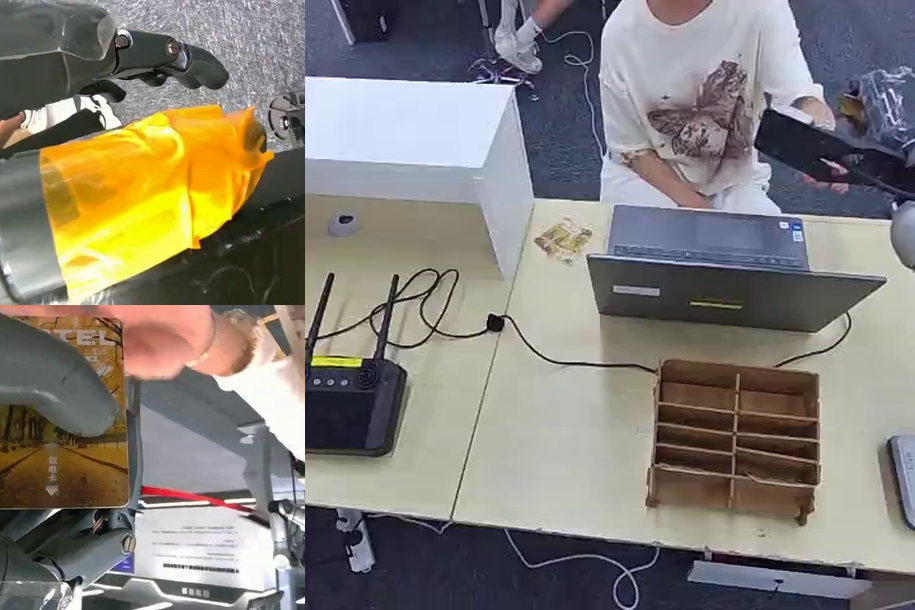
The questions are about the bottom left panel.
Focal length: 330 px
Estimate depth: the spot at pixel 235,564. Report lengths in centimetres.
Estimated at 662.1 centimetres.
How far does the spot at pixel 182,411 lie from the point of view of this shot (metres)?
The depth is 2.958 metres.
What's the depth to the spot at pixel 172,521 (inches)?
I'd estimate 290.7 inches.
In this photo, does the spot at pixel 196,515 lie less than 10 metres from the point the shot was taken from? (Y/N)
Y.
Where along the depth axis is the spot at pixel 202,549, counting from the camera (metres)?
I'd estimate 6.965 metres.
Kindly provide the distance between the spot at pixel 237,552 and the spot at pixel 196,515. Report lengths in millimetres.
About 1104 millimetres apart.
